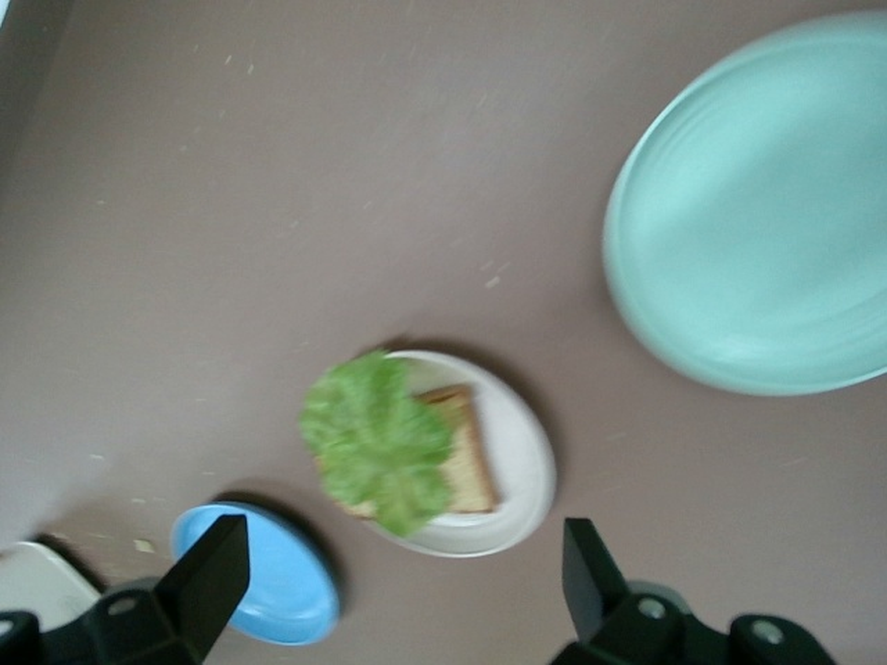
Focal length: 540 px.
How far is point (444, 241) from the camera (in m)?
0.383
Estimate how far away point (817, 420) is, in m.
0.350
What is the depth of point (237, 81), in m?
0.385
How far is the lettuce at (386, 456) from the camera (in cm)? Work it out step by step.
Real span ≈ 15.2 cm
Opposite edges: (325, 371), (430, 518)
Apparent span = sqrt((430 - 325)^2 + (518 - 371)^2) = 181 px
Distance = focal length * real span / apparent span = 540 * 15.2 / 181 = 45.3 cm
